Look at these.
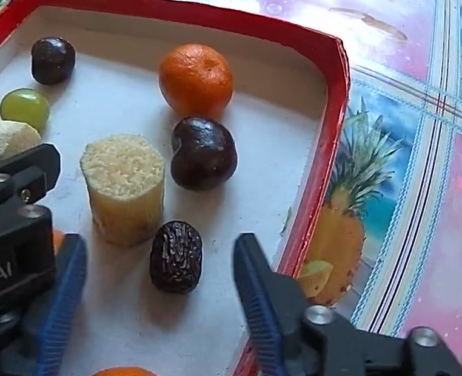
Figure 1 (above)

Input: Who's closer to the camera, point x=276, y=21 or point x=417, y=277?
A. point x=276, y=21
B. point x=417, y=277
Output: B
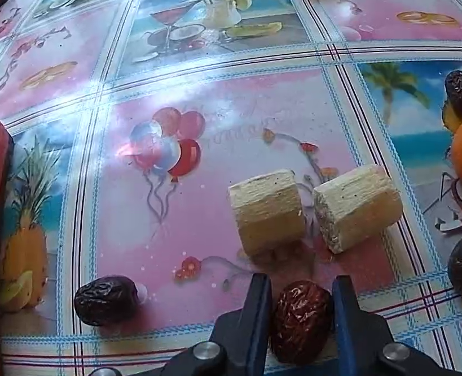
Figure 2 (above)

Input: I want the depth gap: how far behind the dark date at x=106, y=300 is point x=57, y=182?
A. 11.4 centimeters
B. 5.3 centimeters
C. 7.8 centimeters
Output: B
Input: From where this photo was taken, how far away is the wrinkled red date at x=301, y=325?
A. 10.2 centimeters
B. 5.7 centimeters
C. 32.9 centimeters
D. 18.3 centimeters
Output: A
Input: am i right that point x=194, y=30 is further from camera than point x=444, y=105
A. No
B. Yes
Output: B
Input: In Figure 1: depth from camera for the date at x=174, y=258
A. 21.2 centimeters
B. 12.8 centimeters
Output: B
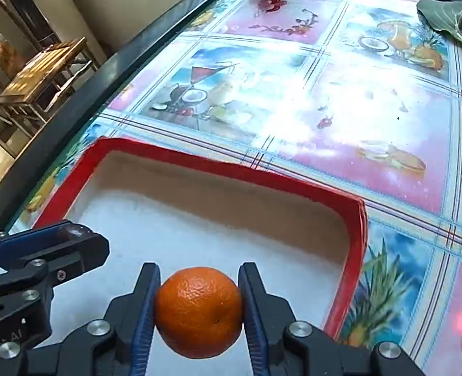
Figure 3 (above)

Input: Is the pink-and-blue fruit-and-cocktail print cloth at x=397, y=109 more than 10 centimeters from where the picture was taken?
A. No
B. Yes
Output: B
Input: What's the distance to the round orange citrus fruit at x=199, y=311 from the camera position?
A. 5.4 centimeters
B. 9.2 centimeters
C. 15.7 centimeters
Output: B
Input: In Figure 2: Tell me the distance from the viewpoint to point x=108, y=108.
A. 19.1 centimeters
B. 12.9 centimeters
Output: A
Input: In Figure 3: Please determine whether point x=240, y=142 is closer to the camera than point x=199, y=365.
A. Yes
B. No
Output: B
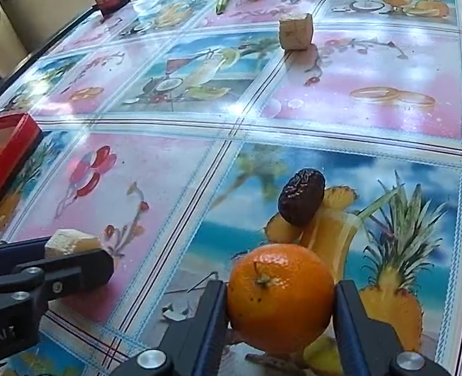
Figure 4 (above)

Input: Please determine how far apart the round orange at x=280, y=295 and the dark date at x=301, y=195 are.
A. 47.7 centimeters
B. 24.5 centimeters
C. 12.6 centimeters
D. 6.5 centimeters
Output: D
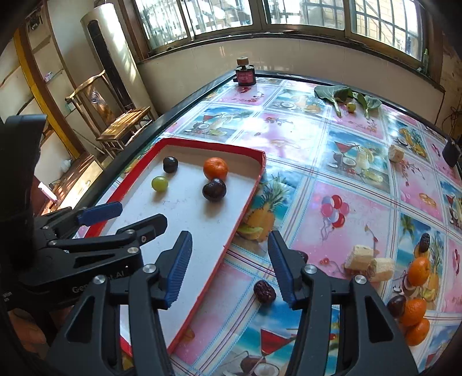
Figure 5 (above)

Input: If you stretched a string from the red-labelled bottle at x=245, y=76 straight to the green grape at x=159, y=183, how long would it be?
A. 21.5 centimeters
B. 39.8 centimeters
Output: B
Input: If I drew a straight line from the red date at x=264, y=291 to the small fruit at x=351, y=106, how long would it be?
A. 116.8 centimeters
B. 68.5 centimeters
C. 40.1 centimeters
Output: C
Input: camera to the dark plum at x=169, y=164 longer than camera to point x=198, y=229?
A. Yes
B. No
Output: A
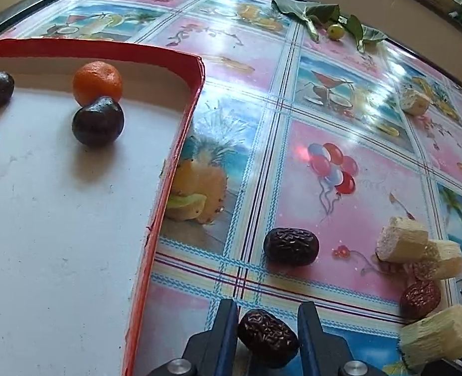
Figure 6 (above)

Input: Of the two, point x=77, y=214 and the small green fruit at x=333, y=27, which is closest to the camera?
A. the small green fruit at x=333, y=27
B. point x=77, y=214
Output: B
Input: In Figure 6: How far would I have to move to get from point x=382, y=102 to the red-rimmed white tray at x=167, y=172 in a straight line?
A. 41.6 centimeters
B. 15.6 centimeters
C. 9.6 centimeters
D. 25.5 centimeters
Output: D
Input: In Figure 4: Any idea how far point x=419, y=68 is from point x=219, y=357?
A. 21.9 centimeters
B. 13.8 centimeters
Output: A
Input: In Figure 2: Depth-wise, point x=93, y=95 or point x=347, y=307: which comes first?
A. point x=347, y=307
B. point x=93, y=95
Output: A
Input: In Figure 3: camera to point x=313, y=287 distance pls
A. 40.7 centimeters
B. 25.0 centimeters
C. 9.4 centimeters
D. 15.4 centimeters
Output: D
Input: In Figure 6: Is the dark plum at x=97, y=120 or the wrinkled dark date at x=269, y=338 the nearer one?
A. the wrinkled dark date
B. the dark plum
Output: A
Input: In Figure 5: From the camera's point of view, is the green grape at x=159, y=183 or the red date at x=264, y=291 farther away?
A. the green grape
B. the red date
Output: A
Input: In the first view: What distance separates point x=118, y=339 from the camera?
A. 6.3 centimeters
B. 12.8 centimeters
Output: B
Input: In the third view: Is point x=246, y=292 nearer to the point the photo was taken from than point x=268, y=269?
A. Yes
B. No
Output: A
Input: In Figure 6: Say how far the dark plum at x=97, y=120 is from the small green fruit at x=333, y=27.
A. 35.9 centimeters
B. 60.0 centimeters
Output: A
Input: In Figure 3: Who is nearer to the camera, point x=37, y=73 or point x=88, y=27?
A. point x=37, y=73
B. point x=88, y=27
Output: A
